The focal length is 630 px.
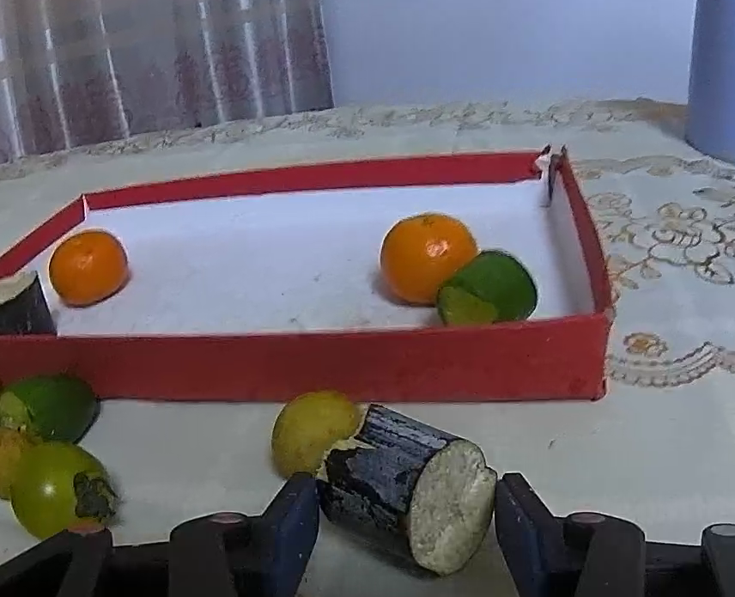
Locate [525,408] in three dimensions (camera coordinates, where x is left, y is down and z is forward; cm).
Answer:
(-5.5, 3.8, 21.5)

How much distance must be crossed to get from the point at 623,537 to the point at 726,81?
46.5 centimetres

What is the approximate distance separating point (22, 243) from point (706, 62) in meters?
0.508

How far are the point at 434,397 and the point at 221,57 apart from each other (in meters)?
1.177

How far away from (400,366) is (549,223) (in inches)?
6.54

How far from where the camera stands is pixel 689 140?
48.3 centimetres

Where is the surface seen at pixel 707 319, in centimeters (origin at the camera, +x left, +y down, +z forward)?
(-14.5, 0.8, 24.9)

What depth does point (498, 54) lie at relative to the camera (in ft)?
3.704

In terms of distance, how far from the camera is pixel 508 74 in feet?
3.718

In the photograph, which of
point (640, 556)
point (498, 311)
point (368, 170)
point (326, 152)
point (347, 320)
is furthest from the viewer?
point (326, 152)

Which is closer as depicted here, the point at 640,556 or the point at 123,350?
the point at 640,556

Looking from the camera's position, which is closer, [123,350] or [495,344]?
[495,344]

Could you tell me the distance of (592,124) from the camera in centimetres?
54.8

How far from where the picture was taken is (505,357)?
206 millimetres

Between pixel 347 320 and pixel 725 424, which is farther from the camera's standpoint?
pixel 347 320

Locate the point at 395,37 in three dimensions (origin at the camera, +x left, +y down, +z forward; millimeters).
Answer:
(-51, -533, 1236)

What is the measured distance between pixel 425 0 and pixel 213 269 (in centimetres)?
101.3

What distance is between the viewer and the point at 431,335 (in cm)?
20.5

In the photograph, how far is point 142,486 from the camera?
20.1cm

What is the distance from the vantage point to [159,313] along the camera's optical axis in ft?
1.002

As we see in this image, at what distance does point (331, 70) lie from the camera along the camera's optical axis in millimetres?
1367

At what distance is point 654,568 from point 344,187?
320 mm

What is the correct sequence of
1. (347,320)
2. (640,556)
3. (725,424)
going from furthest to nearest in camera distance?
(347,320), (725,424), (640,556)
